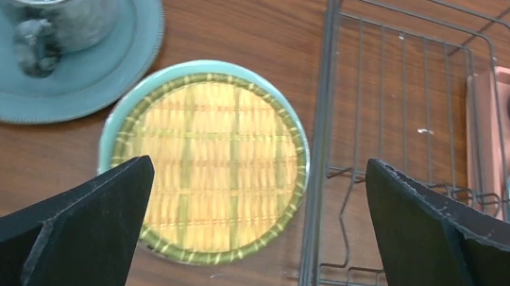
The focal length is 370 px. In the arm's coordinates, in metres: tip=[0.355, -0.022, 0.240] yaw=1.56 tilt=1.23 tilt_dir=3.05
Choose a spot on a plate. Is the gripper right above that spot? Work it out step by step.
Plate: pixel (222, 137)
Spot straight below the gripper: (211, 214)
Offset right in the image ~ 0.005 m
Offset up in the image ~ 0.074 m
Image right, in the arm's axes = (cos(yaw), sin(yaw)) = (cos(1.56), sin(1.56)) = (0.011, 1.000)
Image up, in the arm's axes = (-sin(yaw), cos(yaw)) = (-1.000, 0.011)
Move = offset right * image right + offset up * image up = 0.005 * (0.011, 1.000) + 0.074 * (-1.000, 0.011) = (-0.074, 0.006) m
New position = tip + move = (0.355, -0.022) + (-0.074, 0.006) = (0.281, -0.016) m
Distance to move = sqrt((-0.074)**2 + 0.006**2) = 0.074 m
Lined up (within 0.02 m)? 0.074 >= 0.02, so no
